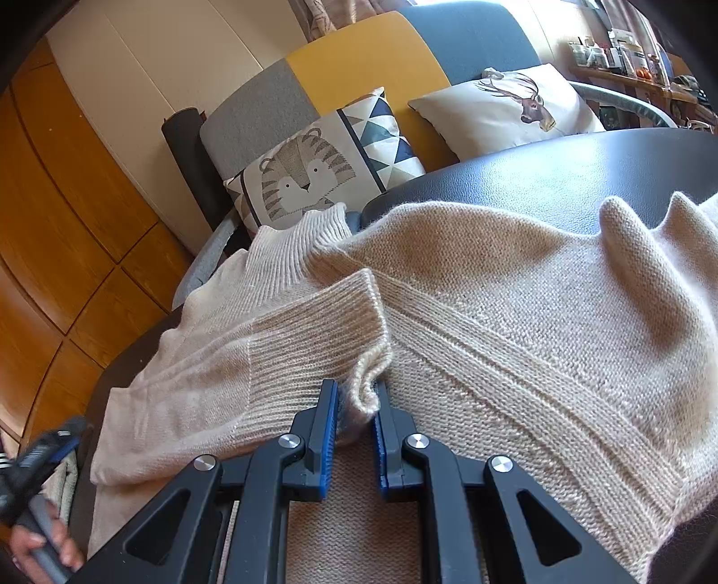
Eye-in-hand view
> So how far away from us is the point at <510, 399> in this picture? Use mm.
I'd say 82 mm.
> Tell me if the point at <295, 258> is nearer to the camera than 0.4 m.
Yes
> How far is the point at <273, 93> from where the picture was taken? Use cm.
I'd estimate 59.2 cm.
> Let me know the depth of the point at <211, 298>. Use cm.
27.4 cm.
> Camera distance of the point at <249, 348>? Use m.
Depth: 0.164 m.
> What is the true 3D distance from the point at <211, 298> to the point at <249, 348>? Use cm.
It's about 14.8 cm.
